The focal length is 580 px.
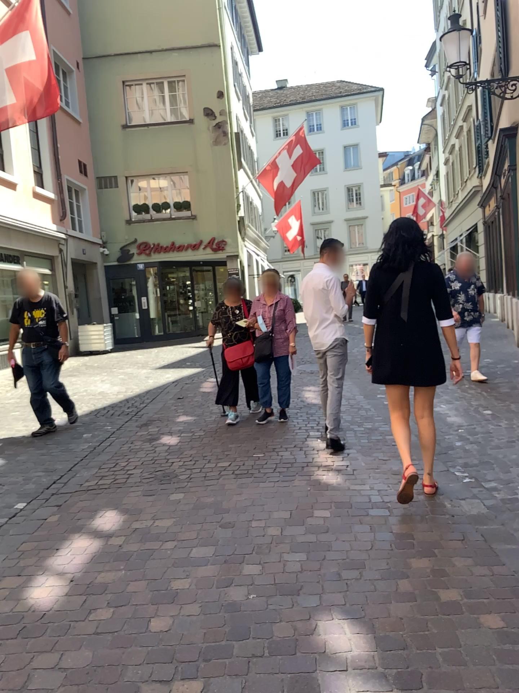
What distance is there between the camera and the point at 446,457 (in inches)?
171

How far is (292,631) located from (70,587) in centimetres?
113

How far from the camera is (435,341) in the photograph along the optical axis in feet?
11.4

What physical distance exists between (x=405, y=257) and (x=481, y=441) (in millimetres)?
1937

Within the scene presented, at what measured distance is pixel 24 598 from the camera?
2.68 m

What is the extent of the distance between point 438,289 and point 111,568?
2402mm

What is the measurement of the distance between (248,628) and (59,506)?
206 centimetres

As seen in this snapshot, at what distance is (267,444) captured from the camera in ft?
16.3

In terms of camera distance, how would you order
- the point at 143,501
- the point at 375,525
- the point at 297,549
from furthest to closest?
1. the point at 143,501
2. the point at 375,525
3. the point at 297,549

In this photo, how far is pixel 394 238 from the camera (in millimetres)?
3443

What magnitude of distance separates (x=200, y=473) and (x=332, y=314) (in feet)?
5.58

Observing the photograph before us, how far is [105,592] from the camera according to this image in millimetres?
2646

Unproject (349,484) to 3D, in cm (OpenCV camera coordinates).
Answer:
(59, 93, 385)

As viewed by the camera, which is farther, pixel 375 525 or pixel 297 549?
pixel 375 525

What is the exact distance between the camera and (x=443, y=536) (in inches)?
119

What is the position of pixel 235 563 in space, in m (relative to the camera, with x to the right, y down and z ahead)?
(-0.12, 1.07, 2.83)

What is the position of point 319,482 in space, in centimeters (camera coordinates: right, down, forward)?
(40, 94, 394)

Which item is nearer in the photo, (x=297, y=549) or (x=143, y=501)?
(x=297, y=549)

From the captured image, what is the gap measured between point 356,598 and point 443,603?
0.35 metres

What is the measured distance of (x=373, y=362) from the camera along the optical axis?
3643 millimetres

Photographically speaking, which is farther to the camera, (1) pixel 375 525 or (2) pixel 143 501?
(2) pixel 143 501

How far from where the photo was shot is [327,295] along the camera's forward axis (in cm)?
484

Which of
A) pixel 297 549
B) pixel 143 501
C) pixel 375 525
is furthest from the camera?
pixel 143 501
